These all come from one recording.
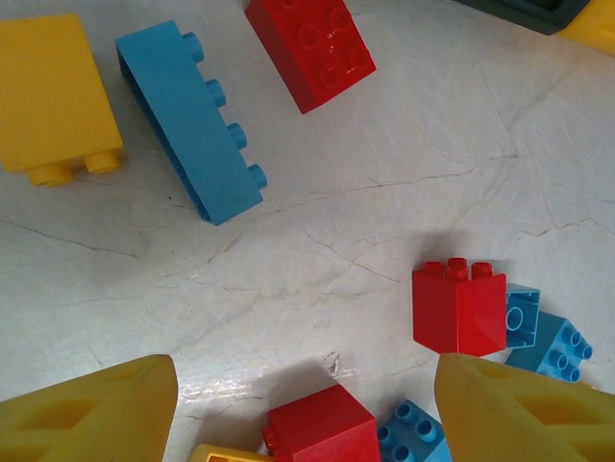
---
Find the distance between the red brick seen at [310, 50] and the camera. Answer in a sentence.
The red brick seen at [310, 50] has a depth from the camera of 5.7 in.
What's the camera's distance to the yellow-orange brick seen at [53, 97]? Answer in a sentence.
Along the camera's viewing axis, the yellow-orange brick seen at [53, 97] is 4.1 in out.
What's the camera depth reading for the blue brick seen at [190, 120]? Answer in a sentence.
From the look of it, the blue brick seen at [190, 120] is 4.7 in from the camera.
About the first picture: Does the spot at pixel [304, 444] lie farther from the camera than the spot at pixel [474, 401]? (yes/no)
Yes.
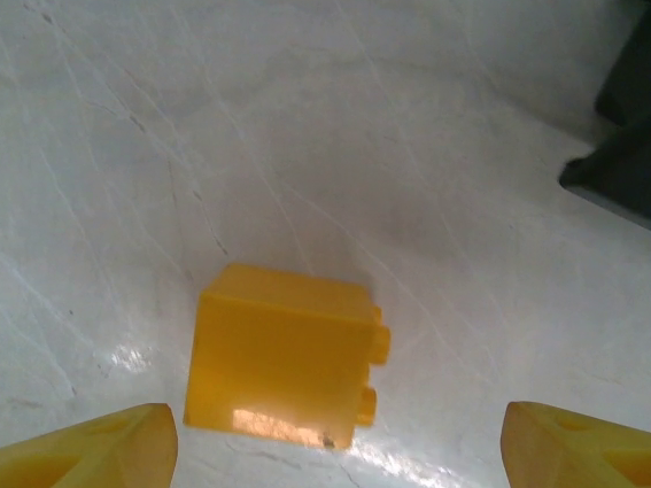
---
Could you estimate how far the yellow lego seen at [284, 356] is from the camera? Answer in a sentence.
The yellow lego seen at [284, 356] lies at roughly 3.8 in from the camera.
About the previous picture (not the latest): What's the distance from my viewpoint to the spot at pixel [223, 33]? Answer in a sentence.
The spot at pixel [223, 33] is at a depth of 6.0 in.
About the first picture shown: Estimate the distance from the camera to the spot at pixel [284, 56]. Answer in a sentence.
Relative to the camera, the spot at pixel [284, 56] sits at a depth of 5.9 in.
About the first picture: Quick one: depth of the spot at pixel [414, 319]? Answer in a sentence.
The range from the camera to the spot at pixel [414, 319] is 7.8 in.
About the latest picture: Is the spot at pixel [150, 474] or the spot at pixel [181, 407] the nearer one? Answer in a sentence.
In the depth comparison of the spot at pixel [150, 474] and the spot at pixel [181, 407], the closer one is the spot at pixel [150, 474].
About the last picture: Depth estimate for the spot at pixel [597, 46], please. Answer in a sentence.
The distance between the lens and the spot at pixel [597, 46] is 4.6 in.
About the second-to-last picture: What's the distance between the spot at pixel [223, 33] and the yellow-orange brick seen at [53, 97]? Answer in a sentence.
Between the spot at pixel [223, 33] and the yellow-orange brick seen at [53, 97], the distance is 2.9 in.
